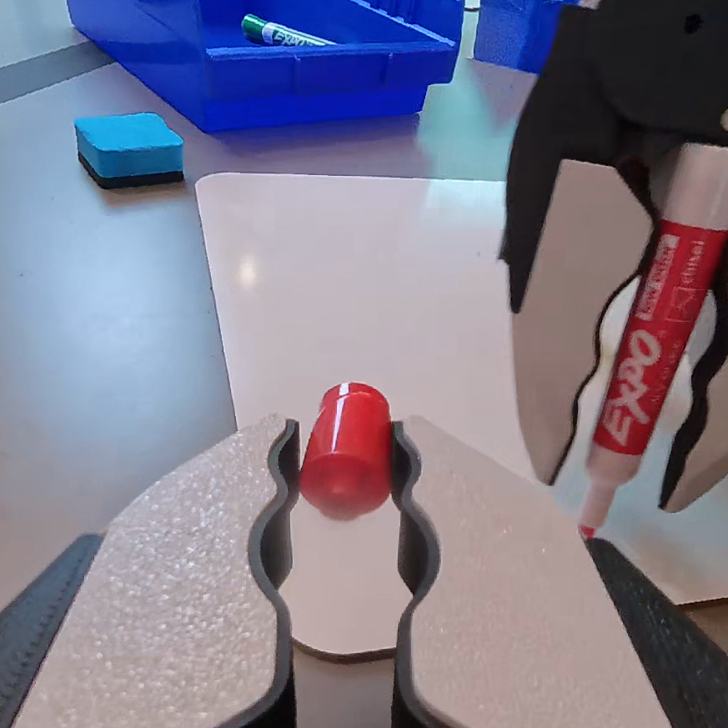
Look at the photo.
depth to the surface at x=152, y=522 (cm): 9.3
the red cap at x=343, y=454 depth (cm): 12.4
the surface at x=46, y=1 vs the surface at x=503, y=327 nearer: surface at x=503, y=327
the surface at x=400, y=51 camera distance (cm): 50.5
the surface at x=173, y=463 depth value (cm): 22.5
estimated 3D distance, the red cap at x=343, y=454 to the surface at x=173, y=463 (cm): 11.9
